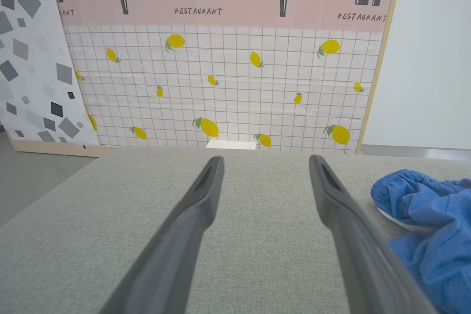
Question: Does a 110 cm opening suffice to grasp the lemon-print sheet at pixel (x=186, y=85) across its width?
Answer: yes

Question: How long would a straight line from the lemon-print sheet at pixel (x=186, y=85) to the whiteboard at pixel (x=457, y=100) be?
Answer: 125.4 cm

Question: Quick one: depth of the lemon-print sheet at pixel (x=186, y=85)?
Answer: 88.8 cm

